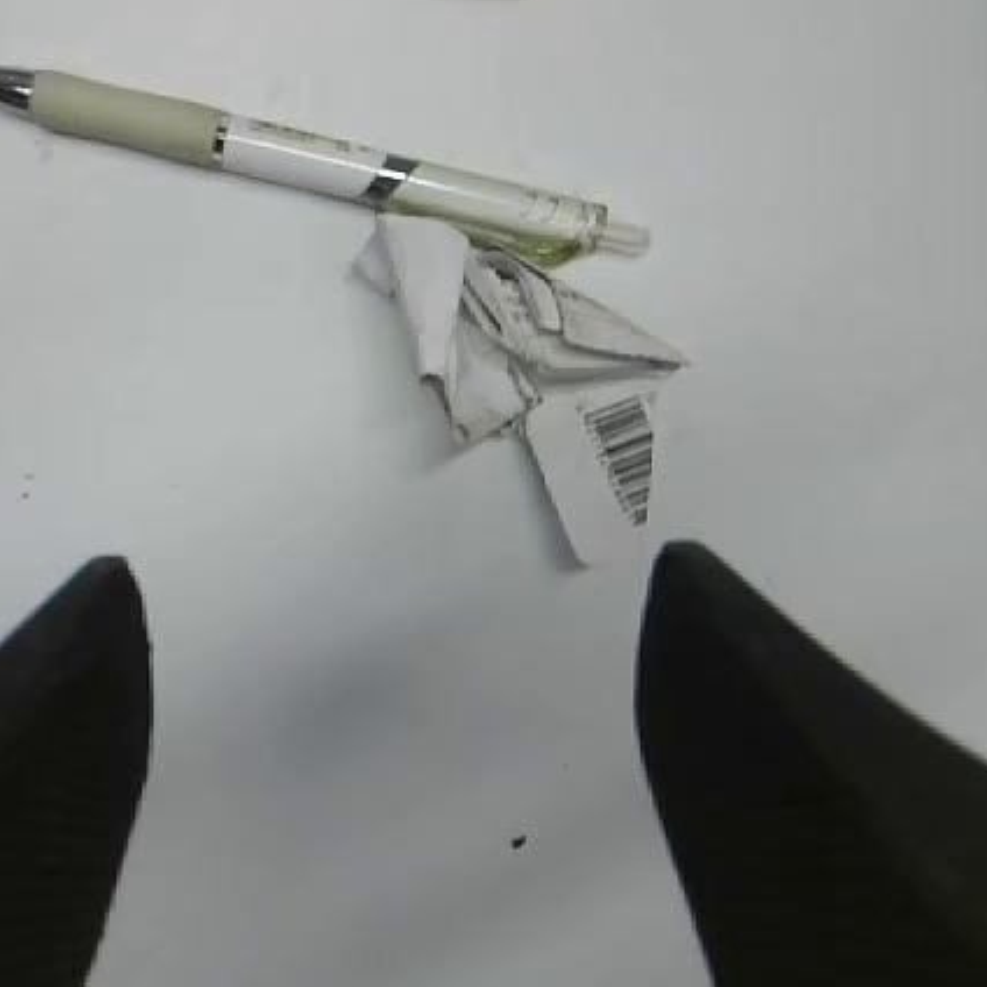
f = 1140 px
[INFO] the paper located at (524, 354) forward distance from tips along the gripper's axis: 12.6 centimeters
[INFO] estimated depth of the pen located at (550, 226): 25.2 centimeters
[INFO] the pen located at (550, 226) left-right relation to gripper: right
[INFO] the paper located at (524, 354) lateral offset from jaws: right: 2.9 centimeters
